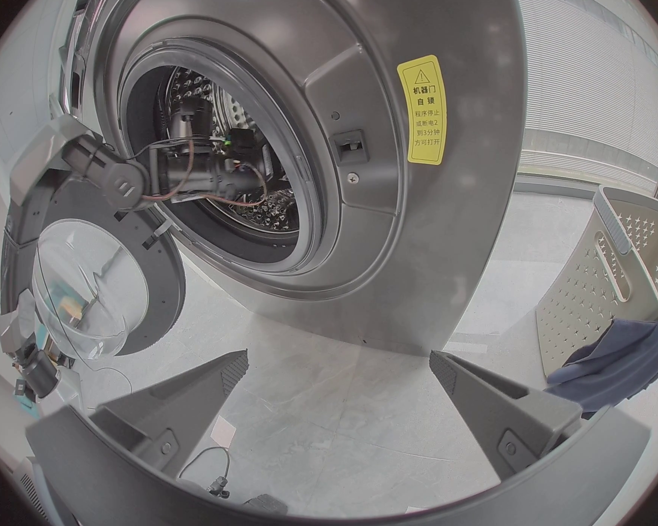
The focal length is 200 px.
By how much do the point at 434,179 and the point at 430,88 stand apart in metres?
0.05

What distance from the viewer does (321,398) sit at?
1.397 ft

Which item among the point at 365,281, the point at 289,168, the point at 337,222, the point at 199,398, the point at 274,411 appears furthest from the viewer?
the point at 274,411

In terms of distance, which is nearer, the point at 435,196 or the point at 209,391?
the point at 209,391

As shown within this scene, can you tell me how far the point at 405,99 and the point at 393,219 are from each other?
3.11 inches

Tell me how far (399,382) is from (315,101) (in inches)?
19.88

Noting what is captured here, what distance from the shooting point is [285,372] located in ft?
1.63

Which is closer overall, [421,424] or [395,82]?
[395,82]

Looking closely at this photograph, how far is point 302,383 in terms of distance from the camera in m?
0.46

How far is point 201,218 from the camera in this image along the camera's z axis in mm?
327

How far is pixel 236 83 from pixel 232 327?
725 millimetres

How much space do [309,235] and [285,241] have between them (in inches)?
5.46

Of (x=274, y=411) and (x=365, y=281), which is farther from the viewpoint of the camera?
(x=274, y=411)

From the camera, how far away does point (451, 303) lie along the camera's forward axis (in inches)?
7.42

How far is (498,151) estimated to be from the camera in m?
0.07

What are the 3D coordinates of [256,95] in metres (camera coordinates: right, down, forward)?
(-0.046, -0.104, 0.093)

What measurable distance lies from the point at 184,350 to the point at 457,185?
3.133 feet

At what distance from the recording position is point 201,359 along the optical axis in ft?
1.98

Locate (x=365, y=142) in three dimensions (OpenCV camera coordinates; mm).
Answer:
(21, -69, 99)

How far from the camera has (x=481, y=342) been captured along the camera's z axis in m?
0.37

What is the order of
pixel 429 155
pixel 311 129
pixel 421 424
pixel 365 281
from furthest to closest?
1. pixel 421 424
2. pixel 365 281
3. pixel 311 129
4. pixel 429 155

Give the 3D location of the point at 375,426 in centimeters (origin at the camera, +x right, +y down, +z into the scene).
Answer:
(10.0, 36.0, 34.8)

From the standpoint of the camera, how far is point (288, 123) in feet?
0.34
